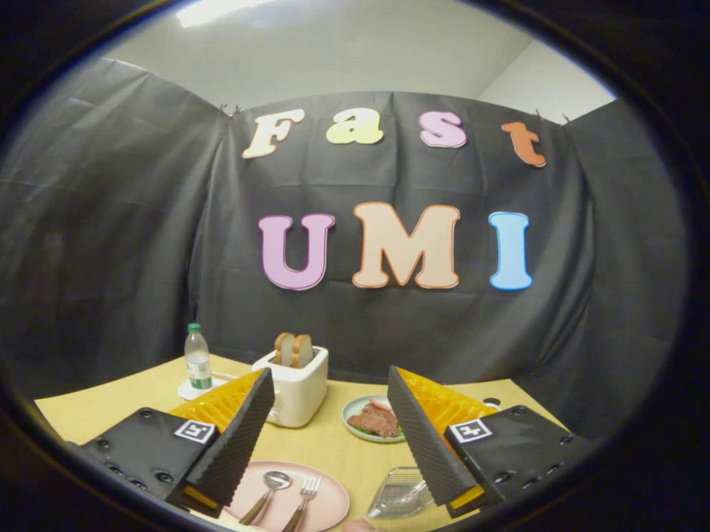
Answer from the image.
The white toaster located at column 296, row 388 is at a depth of 0.400 meters.
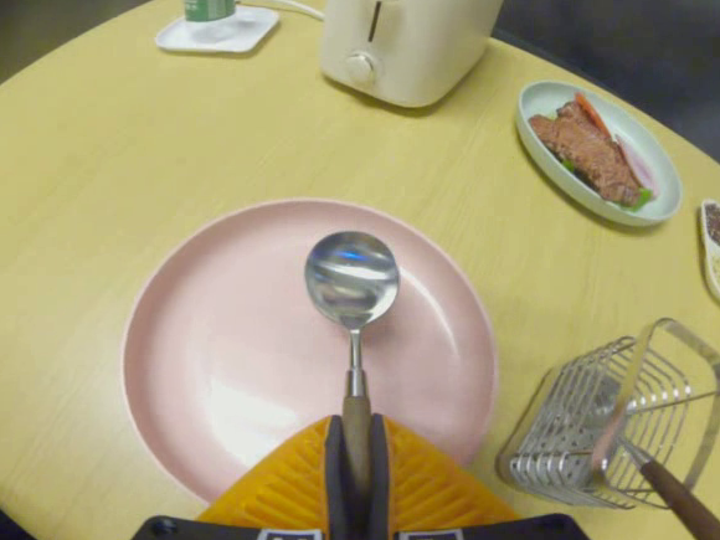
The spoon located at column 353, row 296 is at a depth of 0.193 meters.
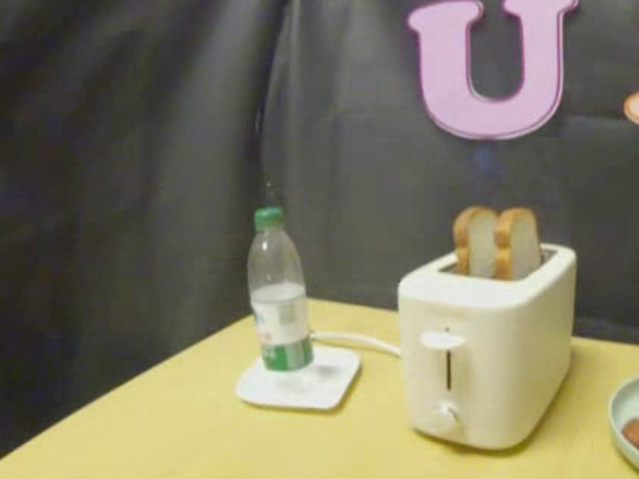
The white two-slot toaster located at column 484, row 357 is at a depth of 0.383 meters.
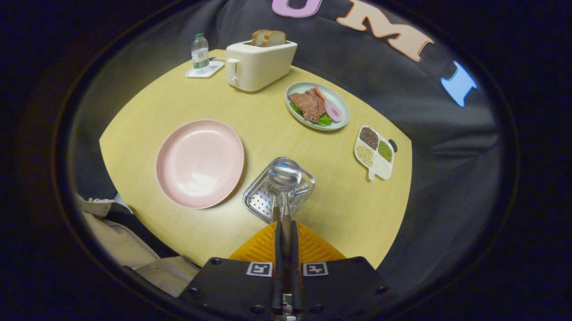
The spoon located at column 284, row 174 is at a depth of 0.185 meters.
